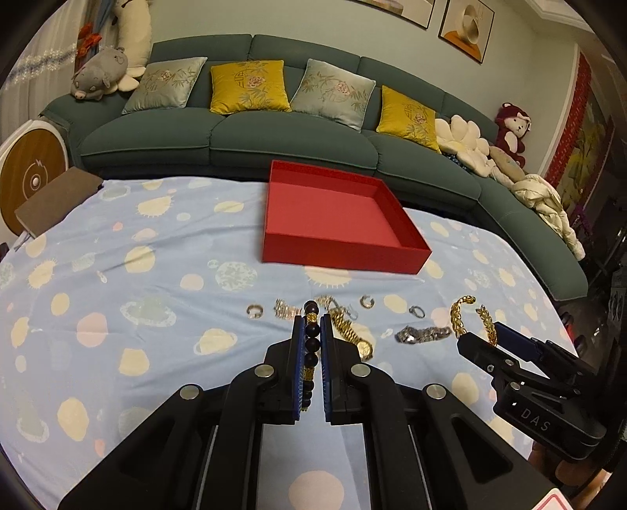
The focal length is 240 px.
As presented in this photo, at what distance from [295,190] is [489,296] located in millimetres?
432

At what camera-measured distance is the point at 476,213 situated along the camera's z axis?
1124 millimetres

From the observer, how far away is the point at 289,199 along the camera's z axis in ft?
1.430

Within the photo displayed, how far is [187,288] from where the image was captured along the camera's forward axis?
0.251 m

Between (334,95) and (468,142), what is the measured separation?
1026 millimetres

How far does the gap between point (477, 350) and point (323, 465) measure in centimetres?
15.3

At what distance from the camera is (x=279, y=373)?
7.6 centimetres

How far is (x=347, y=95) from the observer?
3.545 feet

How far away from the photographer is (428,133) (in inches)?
46.98

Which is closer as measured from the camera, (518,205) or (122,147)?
(122,147)

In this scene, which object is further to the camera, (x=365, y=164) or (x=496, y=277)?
(x=365, y=164)

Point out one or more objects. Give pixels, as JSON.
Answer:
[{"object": "beaded bracelet", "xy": [312, 346]}]

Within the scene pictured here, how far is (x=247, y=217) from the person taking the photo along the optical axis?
0.369 meters

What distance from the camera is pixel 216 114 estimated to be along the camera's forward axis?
91.4 centimetres

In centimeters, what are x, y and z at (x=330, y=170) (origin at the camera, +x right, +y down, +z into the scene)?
(3.1, -18.9, 46.7)

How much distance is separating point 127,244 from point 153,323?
14.7 centimetres

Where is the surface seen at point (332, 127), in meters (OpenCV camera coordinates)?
(0.082, -0.638, 1.014)

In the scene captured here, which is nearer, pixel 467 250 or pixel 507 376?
pixel 507 376
